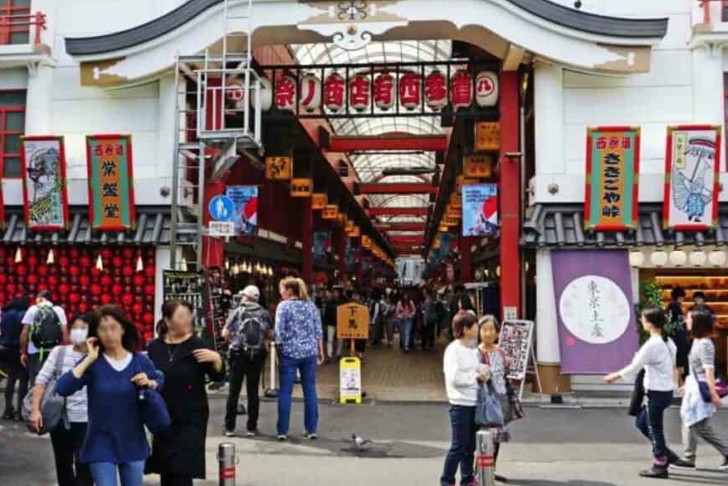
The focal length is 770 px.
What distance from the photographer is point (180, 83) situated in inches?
588

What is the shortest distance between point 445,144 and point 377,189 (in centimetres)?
1178

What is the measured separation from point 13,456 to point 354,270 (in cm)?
3611

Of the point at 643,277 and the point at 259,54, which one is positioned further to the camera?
the point at 259,54

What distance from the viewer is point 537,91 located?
14.5 meters

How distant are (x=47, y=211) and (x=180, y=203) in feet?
8.82

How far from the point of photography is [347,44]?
13948 millimetres

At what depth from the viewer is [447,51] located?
22.8 metres

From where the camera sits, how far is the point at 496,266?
1937 cm

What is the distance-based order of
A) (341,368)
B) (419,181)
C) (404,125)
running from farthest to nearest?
(419,181)
(404,125)
(341,368)

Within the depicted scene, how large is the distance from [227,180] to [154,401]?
13.1 m

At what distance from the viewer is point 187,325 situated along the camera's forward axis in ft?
18.3

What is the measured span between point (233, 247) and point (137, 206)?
4.44 meters

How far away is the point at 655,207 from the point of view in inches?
552

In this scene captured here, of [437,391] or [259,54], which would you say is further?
[259,54]

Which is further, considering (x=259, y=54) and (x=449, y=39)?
(x=259, y=54)

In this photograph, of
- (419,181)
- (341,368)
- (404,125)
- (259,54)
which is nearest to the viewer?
(341,368)

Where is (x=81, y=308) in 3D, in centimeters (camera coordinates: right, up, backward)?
(-566, -131, -1529)

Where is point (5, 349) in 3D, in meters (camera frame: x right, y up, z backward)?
(-5.24, -1.56, -11.12)

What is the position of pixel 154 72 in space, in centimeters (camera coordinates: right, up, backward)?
(-403, 327, -1460)

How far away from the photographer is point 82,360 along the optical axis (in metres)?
5.09

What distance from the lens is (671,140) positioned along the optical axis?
44.6 ft

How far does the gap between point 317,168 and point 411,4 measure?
15.2m
